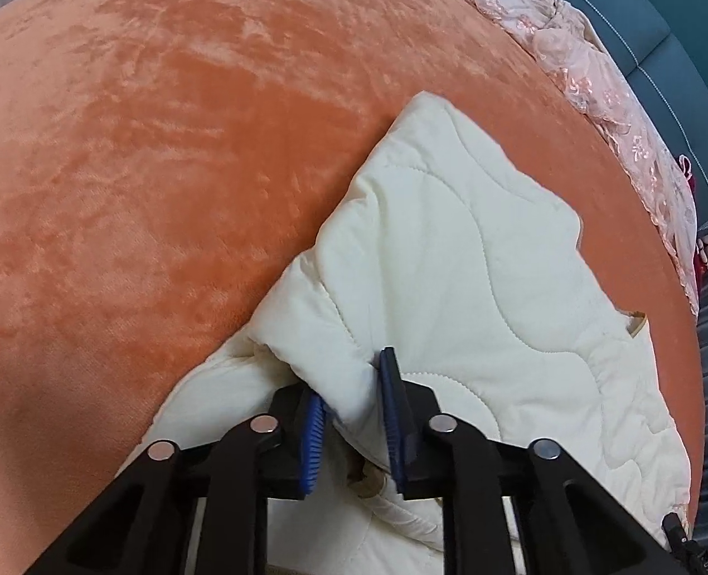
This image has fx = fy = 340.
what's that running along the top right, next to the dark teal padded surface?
It's a crumpled piece of pale pink lacy fabric.
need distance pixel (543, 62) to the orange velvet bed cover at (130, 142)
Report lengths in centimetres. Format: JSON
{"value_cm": 110.7}
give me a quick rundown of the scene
A black two-jaw gripper is at the bottom of the view, with its fingers around a fold of white quilted fabric. The fabric lies on a plush orange-brown cover. Pale pink lace and a dark teal padded surface with stitching show at the top right.
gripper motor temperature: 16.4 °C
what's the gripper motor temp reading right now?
16.4 °C
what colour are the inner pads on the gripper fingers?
Dark blue
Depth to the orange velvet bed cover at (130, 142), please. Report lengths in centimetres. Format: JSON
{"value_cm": 13.6}
